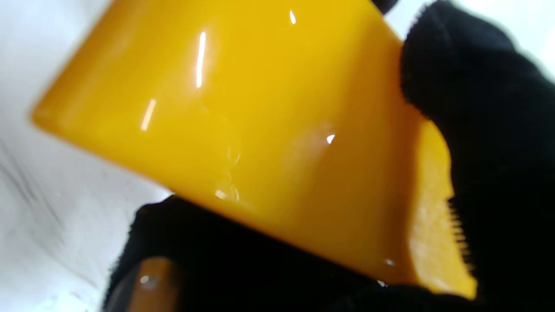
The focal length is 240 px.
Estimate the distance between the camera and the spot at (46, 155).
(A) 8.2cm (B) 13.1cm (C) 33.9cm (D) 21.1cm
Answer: B
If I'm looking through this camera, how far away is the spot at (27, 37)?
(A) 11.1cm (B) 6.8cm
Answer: A
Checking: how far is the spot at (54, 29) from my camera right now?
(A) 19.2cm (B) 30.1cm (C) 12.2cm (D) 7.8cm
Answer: C
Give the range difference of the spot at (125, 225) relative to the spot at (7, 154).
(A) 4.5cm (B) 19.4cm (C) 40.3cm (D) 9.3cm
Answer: D
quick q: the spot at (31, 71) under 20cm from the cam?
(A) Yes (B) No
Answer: A
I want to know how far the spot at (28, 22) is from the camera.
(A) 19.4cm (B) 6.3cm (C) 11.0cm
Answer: C
